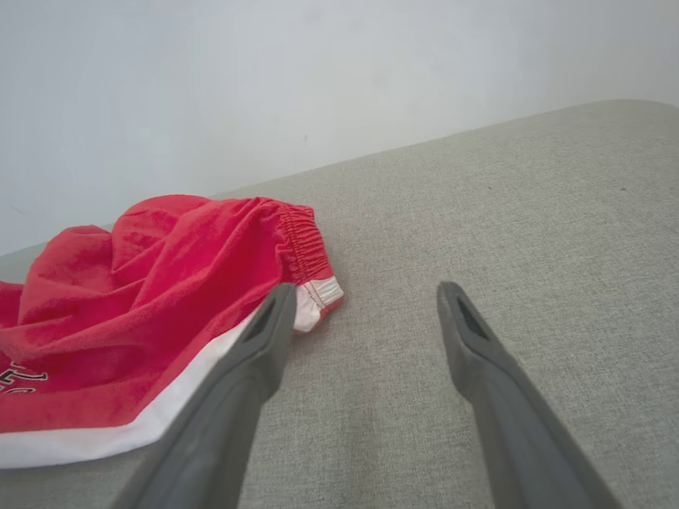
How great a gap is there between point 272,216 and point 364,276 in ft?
0.238

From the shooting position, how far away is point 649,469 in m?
0.114

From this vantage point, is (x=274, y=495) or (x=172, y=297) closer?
(x=274, y=495)

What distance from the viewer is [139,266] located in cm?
21.8

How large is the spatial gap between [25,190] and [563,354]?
2.689 feet

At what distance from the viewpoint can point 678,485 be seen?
0.108 metres

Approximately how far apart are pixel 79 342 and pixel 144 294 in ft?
0.112

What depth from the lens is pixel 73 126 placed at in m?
0.572

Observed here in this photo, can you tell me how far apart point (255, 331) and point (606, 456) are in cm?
13.8

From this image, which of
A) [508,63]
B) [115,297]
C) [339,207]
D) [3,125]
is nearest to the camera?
[115,297]

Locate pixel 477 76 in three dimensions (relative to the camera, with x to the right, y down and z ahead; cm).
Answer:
(19.4, -25.2, 48.2)

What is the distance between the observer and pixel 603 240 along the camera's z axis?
0.190 meters

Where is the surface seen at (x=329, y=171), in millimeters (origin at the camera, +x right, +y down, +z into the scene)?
(-11, -90, 388)

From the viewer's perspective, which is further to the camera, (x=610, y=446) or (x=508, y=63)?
(x=508, y=63)

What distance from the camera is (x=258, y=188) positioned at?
41.4 centimetres

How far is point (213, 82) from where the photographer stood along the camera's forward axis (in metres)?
0.519

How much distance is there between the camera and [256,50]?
49.1 centimetres

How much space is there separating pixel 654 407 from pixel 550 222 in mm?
121

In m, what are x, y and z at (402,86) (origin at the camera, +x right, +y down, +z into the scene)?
(0.090, -0.241, 0.499)

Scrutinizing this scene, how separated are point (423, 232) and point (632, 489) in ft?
0.556

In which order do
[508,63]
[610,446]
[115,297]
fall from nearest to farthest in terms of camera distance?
[610,446]
[115,297]
[508,63]

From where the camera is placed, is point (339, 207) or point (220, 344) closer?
point (220, 344)

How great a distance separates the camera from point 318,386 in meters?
0.179
